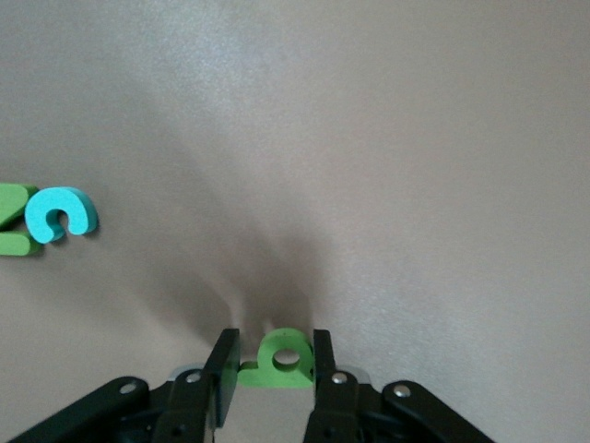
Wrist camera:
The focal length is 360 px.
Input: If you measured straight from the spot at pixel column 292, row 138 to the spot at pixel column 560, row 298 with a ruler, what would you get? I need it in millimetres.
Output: 154 mm.
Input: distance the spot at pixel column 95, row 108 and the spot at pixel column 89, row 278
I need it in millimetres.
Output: 73 mm.
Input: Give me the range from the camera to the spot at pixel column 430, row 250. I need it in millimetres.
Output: 168 mm.
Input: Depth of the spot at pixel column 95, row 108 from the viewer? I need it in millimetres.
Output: 149 mm.
